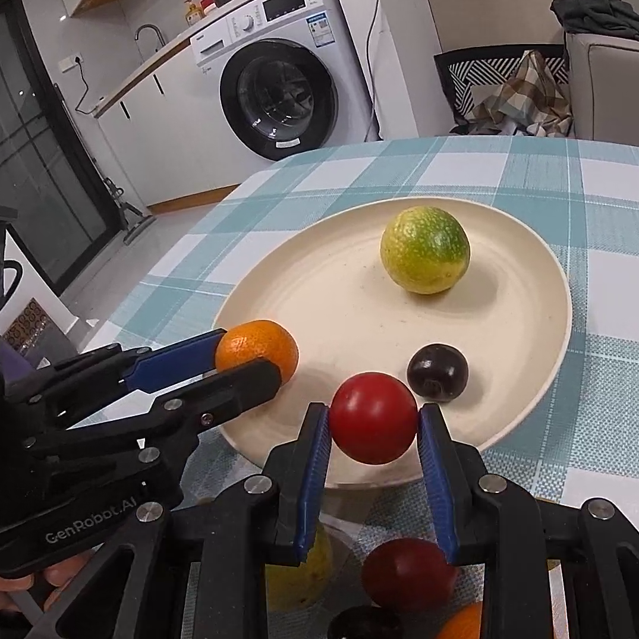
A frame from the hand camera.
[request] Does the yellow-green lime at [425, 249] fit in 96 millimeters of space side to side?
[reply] Yes
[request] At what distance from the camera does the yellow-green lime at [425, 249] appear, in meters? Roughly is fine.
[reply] 0.17 meters
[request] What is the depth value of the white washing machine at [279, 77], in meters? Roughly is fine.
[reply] 1.18 meters
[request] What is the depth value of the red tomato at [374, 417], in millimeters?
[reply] 104 millimeters
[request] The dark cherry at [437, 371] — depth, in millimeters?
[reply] 148 millimeters
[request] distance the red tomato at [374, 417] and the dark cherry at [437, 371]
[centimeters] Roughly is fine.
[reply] 5 centimeters
